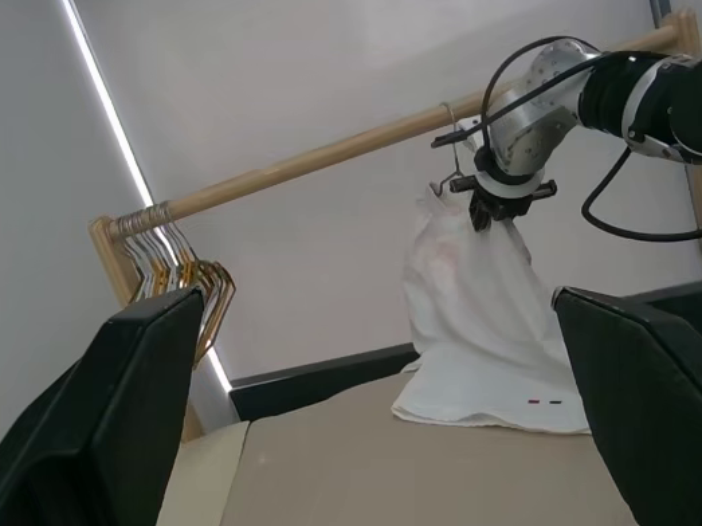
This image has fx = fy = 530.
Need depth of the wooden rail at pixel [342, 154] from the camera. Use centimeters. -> about 71.5 cm
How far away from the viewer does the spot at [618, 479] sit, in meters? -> about 0.085 m
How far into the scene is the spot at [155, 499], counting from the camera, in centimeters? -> about 7.6 cm
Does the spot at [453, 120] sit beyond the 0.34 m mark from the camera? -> yes
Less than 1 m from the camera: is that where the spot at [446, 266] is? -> yes
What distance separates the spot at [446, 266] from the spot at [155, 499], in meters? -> about 0.591 m
